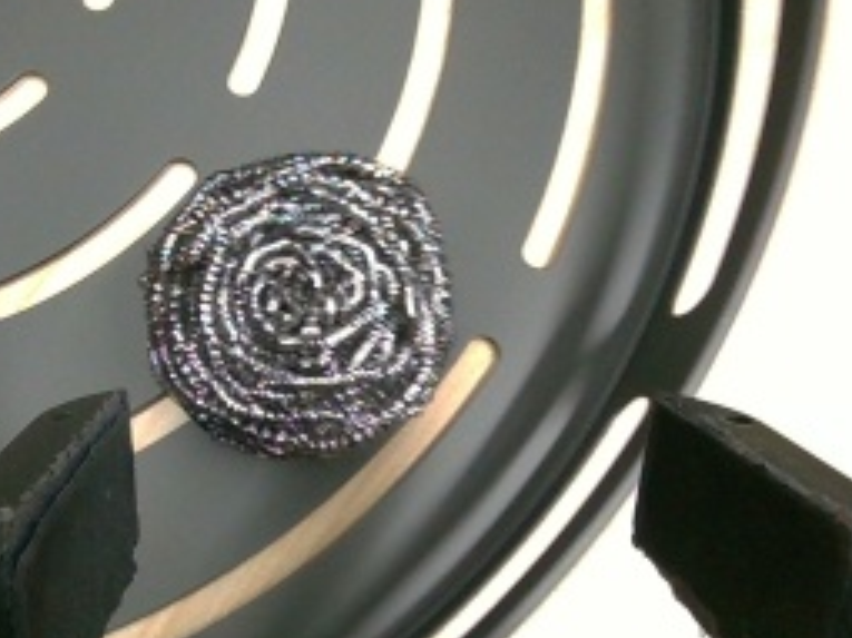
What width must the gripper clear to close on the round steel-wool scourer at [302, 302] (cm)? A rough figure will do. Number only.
5
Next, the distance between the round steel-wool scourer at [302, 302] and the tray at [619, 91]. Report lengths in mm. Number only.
110
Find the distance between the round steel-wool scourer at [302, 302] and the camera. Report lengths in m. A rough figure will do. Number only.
0.12
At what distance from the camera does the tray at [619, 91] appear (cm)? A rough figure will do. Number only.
18
